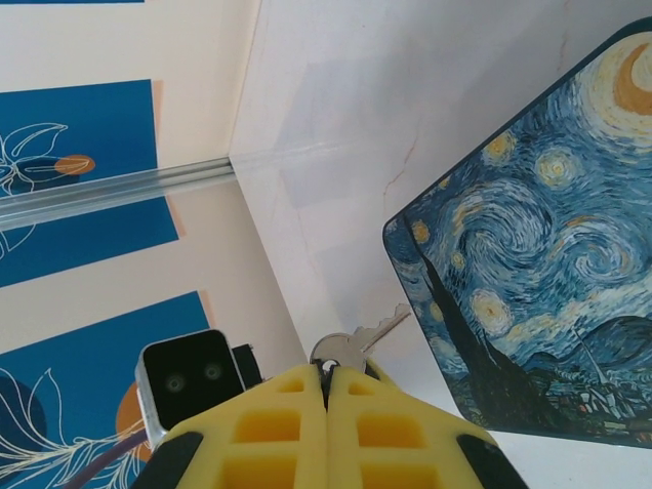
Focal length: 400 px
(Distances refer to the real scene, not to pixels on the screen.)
How far is the spot at 274,280 from the spot at 400,190?

about 0.515m

how far away is the spot at 339,411 from the camera in this shot

about 0.070m

depth of the spot at 290,373

about 0.085m

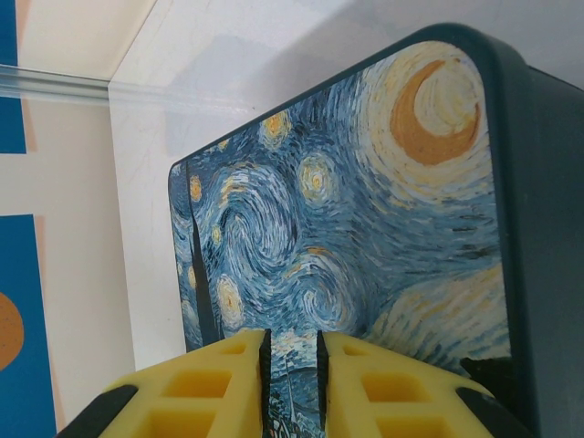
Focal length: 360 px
How far is the spot at 578,342 from the spot at 391,127?

about 0.058m

how far away is the spot at 391,127 from the camera in this shot

about 0.081m

depth of the spot at 384,382

about 0.072m

